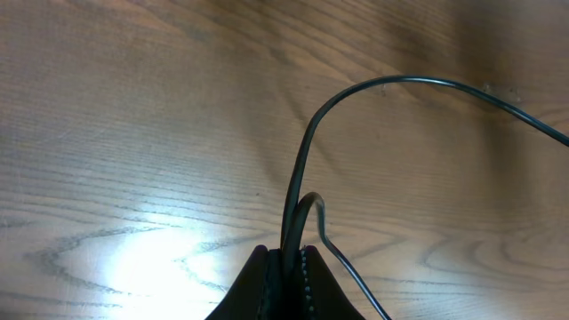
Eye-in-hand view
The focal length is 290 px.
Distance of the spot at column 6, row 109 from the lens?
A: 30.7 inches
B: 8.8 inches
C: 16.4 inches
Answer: B: 8.8 inches
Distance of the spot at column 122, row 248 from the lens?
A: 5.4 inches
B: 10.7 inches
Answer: B: 10.7 inches
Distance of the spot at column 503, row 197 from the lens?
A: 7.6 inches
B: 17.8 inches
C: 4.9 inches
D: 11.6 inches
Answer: B: 17.8 inches
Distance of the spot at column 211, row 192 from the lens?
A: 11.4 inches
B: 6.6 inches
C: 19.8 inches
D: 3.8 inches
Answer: A: 11.4 inches
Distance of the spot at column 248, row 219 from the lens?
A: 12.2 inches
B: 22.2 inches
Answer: A: 12.2 inches
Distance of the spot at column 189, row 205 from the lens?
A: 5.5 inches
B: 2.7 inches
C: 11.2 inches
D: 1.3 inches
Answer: C: 11.2 inches
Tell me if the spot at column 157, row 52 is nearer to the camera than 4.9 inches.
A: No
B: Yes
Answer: A: No
